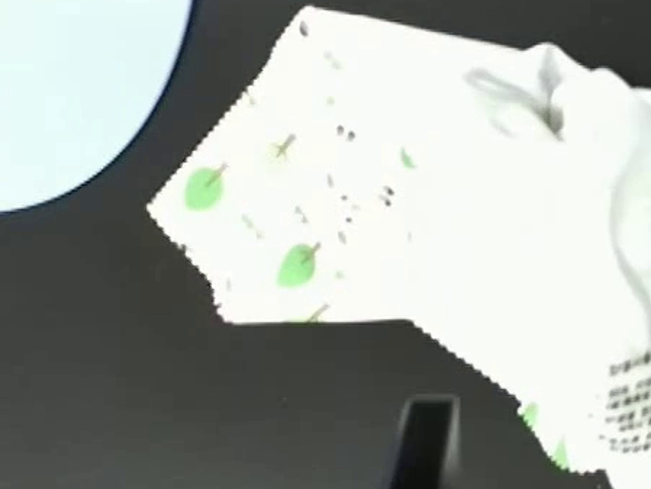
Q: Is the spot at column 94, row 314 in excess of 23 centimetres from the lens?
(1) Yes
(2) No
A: (1)
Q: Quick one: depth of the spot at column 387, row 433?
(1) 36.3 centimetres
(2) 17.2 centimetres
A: (1)
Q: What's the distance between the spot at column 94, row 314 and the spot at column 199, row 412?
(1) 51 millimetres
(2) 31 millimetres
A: (1)
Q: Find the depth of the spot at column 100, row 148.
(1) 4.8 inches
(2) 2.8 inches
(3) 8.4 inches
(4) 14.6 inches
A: (4)
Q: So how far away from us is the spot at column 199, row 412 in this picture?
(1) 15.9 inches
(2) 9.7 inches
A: (1)
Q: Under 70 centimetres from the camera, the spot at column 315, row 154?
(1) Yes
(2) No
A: (1)
